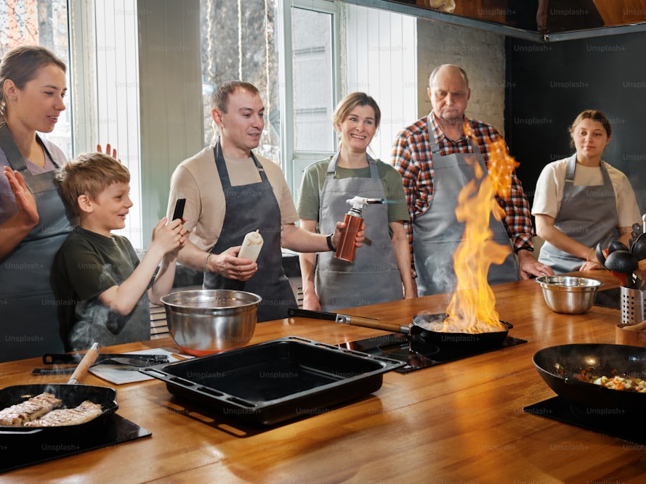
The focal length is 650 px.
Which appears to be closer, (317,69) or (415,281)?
(415,281)

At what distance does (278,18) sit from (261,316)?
8.79ft

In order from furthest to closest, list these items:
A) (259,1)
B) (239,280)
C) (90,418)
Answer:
(259,1), (239,280), (90,418)

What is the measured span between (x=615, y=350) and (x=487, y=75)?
448cm

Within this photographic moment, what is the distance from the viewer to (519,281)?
310 cm

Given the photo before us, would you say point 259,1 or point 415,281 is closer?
point 415,281

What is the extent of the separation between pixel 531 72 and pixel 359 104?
9.23ft

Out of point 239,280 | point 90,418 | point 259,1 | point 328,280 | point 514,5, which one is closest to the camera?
point 90,418

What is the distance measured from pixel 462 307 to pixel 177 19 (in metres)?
2.59

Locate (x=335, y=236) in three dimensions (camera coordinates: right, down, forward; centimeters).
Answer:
(6, -2, 300)

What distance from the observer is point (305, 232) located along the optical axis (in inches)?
125

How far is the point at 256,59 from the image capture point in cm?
458

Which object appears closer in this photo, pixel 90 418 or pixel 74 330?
pixel 90 418

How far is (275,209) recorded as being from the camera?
303 cm

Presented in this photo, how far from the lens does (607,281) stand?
3037 millimetres

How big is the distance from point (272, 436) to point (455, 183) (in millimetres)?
2888

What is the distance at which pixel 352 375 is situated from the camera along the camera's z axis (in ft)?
5.08

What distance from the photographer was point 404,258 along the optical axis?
12.0 feet

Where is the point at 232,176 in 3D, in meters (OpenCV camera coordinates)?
(-0.41, -0.30, 2.93)

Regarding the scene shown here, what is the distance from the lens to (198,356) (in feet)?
5.52

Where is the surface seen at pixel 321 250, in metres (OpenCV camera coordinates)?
(-0.01, 0.04, 3.14)

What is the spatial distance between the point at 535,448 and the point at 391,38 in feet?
14.4

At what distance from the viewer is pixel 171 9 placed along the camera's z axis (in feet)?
12.3
